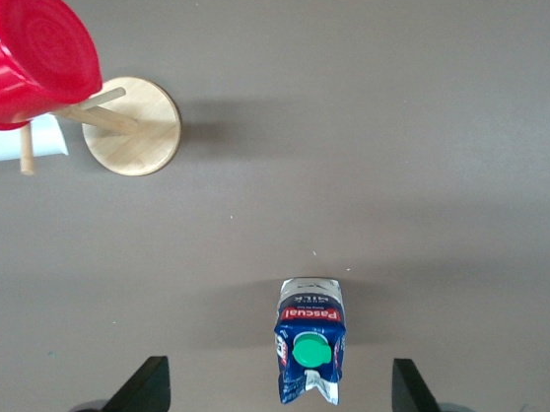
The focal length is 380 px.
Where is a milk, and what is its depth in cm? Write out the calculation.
Location: (309, 351)
Edge pixels: (275, 339), (344, 341)
Apparent size = √((344 − 275)² + (341 − 339)²) = 69 px
True size ≈ 6.5 cm
Depth = focal length × true size / apparent size = 380 × 6.5 / 69 = 35.8 cm
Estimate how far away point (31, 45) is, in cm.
21.6
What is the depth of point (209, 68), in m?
0.496
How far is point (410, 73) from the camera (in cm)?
49.7
